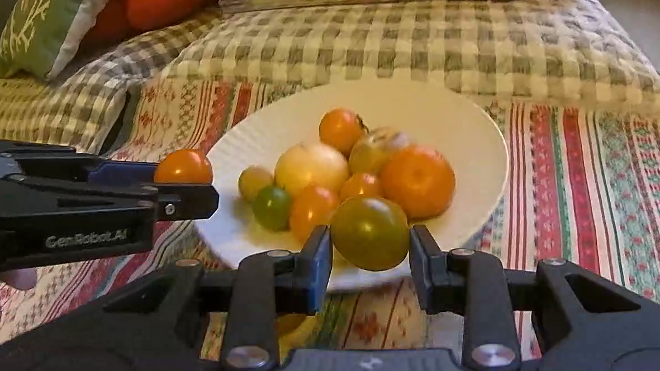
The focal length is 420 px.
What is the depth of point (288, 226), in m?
0.250
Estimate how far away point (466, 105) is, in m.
0.303
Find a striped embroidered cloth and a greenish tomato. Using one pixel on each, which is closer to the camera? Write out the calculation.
Striped embroidered cloth: at (651, 194), depth ~ 25.8 cm
Greenish tomato: at (370, 233), depth ~ 13.4 cm
Depths: 13.4 < 25.8
Closer to the camera: greenish tomato
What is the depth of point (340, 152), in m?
0.281
